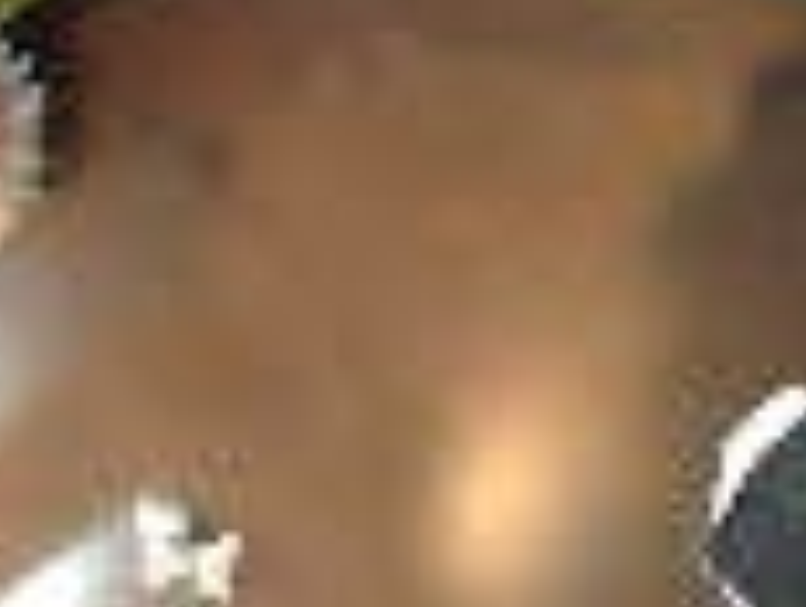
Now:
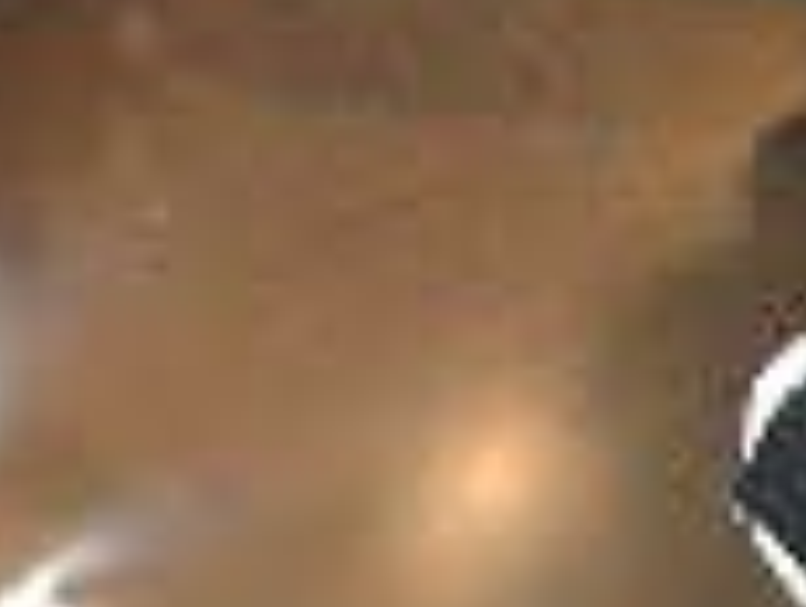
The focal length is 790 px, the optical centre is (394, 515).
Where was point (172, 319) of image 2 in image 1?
[343, 219]
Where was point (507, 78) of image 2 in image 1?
[625, 43]
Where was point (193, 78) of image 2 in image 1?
[391, 33]
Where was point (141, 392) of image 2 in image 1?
[302, 283]
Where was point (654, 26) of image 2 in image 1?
[723, 13]
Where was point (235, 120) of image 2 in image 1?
[421, 65]
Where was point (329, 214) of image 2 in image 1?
[487, 135]
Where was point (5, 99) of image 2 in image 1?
[219, 43]
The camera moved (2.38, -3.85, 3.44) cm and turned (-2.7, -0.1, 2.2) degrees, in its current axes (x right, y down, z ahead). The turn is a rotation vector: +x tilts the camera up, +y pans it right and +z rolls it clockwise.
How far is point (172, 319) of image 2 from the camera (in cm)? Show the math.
Same point in image 1: (343, 219)
Lens distortion: too large to triangulate
Depth: about 12.8 cm
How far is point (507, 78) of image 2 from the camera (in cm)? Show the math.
Same point in image 1: (625, 43)
Lens distortion: too large to triangulate
Depth: about 8.2 cm
